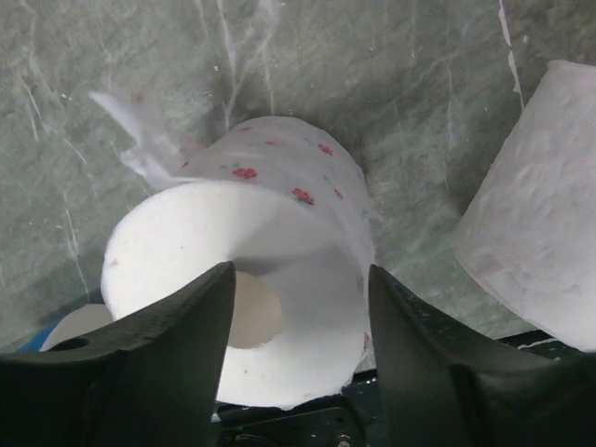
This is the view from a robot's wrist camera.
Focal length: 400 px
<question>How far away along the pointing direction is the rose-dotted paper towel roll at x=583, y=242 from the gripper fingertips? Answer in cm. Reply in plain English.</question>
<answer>The remaining forward travel before the fingers are even with the rose-dotted paper towel roll at x=583, y=242 is 1.5cm.</answer>
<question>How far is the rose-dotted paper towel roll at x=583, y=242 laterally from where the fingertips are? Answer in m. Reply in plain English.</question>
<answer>To line the gripper up with the rose-dotted paper towel roll at x=583, y=242, it needs to move 0.111m to the right.</answer>
